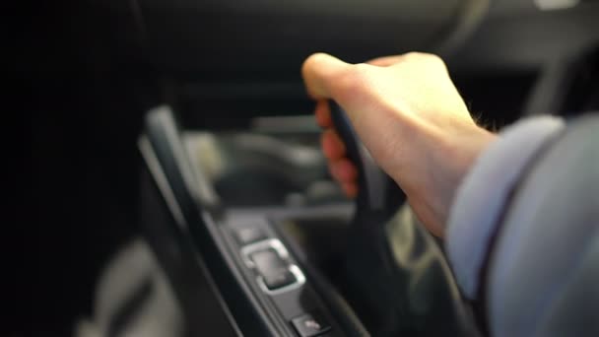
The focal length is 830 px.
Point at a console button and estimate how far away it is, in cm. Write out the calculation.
Location: (273, 269)
Edge pixels: (256, 251), (288, 285)
Span in pixels = √((288 - 256)² + (285 - 251)²) = 47 px
Real span ≈ 3.4 cm
Depth = focal length × real span / span in pixels = 830 × 3.4 / 47 = 60.0 cm
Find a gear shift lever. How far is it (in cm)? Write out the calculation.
Location: (368, 174)
Edge pixels: (332, 101), (387, 219)
Span in pixels = √((387 - 332)² + (219 - 101)²) = 130 px
Real span ≈ 9.3 cm
Depth = focal length × real span / span in pixels = 830 × 9.3 / 130 = 59.4 cm
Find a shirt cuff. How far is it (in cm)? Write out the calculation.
Location: (490, 195)
Edge pixels: (454, 272), (529, 118)
Span in pixels = √((529 - 454)² + (272 - 118)²) = 171 px
Real span ≈ 8.7 cm
Depth = focal length × real span / span in pixels = 830 × 8.7 / 171 = 42.2 cm
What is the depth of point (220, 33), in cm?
67.8
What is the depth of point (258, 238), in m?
0.646
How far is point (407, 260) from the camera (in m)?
0.594
